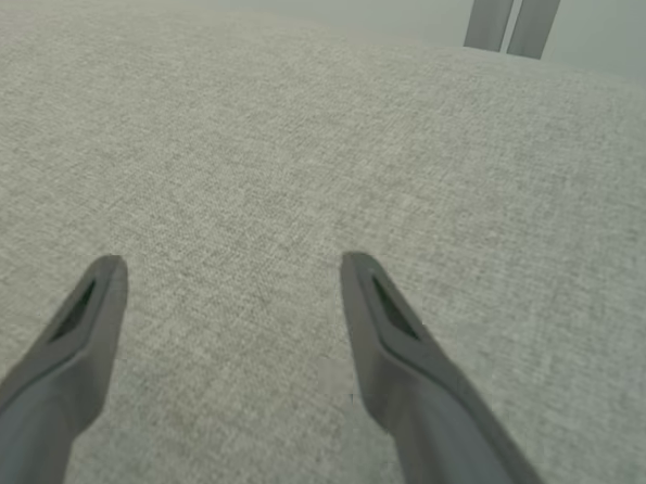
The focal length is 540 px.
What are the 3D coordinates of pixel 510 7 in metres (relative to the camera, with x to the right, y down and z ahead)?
(0.184, -0.234, 0.570)

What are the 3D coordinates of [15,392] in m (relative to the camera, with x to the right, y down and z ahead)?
(-0.043, 0.021, 0.069)

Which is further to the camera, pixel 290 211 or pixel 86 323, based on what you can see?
pixel 290 211

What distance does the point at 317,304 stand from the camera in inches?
5.16

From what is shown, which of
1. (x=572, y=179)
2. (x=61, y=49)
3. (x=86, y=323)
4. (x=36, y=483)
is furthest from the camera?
(x=61, y=49)

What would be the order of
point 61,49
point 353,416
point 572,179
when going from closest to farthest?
point 353,416
point 572,179
point 61,49

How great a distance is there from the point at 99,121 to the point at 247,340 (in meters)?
0.120

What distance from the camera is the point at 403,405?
0.273 feet

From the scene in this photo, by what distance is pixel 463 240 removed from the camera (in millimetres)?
154

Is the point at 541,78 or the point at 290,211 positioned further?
the point at 541,78

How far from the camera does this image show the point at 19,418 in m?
0.065

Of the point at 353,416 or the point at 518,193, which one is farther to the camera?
the point at 518,193

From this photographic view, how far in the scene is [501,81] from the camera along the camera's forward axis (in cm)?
25.1

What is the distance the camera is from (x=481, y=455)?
0.233ft

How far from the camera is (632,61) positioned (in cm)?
55.5

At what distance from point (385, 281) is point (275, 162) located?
0.087 meters

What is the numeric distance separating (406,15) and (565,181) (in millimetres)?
485

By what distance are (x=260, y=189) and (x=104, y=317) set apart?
3.32 inches

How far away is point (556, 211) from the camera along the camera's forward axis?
0.169 meters

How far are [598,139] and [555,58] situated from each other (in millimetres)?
420

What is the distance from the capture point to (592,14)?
546 mm

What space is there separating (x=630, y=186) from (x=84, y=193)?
0.169 meters

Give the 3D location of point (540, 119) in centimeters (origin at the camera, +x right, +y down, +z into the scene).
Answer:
(8.0, -4.6, 21.9)
